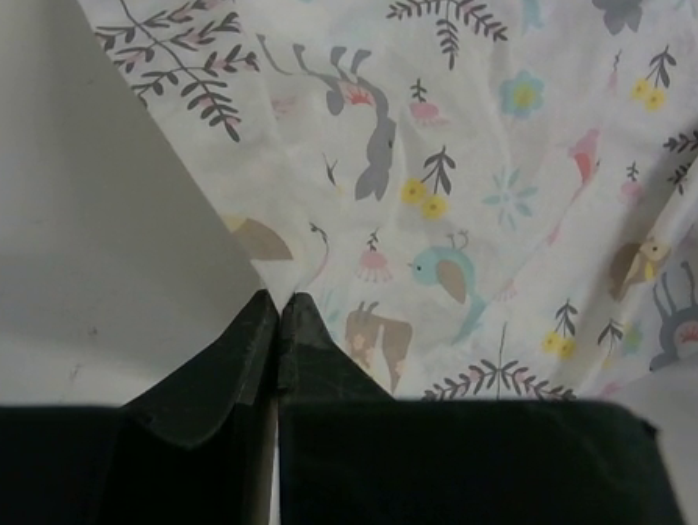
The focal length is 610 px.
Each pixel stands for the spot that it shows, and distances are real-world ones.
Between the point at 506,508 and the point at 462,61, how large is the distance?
33.5 cm

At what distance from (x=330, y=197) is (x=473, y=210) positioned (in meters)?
0.088

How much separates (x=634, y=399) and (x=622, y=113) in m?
0.192

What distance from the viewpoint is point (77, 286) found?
0.284 meters

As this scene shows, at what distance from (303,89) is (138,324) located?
5.61 inches

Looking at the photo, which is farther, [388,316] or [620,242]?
[620,242]

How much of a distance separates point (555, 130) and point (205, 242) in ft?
0.713

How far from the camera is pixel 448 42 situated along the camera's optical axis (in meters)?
0.335

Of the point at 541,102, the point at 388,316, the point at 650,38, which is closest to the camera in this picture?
the point at 388,316

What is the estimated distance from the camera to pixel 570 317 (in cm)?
39.9

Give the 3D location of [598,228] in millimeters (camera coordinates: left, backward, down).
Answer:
(-160, -402, -22)

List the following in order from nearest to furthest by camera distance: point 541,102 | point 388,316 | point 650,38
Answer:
1. point 388,316
2. point 541,102
3. point 650,38

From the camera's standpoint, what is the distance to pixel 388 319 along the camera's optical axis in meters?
0.332

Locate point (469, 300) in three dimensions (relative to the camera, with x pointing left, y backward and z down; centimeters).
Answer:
(-6.8, -35.3, 2.1)

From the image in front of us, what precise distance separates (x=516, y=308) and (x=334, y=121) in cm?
16.4

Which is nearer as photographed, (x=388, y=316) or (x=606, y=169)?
(x=388, y=316)

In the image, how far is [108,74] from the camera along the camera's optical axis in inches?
11.06

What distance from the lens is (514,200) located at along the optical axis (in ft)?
1.172

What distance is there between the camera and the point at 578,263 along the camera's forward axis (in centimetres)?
39.8

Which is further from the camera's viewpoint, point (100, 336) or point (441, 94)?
point (441, 94)

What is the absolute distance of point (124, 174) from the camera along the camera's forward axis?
0.288m

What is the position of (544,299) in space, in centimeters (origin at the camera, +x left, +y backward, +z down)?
(-12.1, -38.9, 2.2)

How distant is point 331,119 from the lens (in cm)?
30.7
